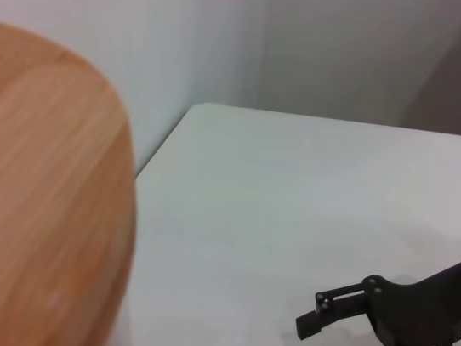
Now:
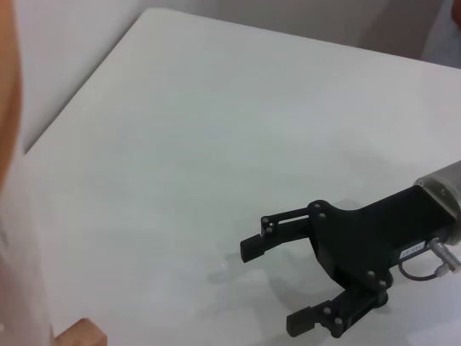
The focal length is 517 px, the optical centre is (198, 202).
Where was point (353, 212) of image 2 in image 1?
[410, 286]
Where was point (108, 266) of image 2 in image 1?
[164, 345]
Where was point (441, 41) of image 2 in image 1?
out of view
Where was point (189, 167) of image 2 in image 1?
[239, 245]
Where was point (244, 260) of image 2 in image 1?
[301, 338]
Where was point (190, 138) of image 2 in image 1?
[239, 218]
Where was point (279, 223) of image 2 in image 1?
[334, 299]
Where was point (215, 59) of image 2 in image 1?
[259, 142]
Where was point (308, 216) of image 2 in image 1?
[363, 291]
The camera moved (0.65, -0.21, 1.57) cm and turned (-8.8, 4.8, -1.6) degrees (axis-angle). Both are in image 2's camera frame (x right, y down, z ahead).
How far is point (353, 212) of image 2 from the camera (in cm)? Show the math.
Match in image 1: (410, 286)
Lens distortion: small
Without the rotation = (410, 286) rotated by (8.8, -4.8, 1.6) degrees = (357, 210)
Parallax in x = 357 - 353 = 4 px, too small to triangulate
Depth by eye: about 34.8 cm
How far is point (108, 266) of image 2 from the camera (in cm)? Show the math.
Match in image 1: (164, 345)
Lens distortion: small
Without the rotation = (164, 345) rotated by (8.8, -4.8, 1.6) degrees = (119, 262)
Parallax in x = 119 - 108 = 11 px
Pixels from centre = 119 - 198 = -79 px
Depth = (focal length * move right - pixels from centre * move ahead) / parallax = (517 * 0.65 - (-79) * 1.57) / 11 = (336.05 - (-124.03)) / 11 = 460.08 / 11 = 41.8 cm
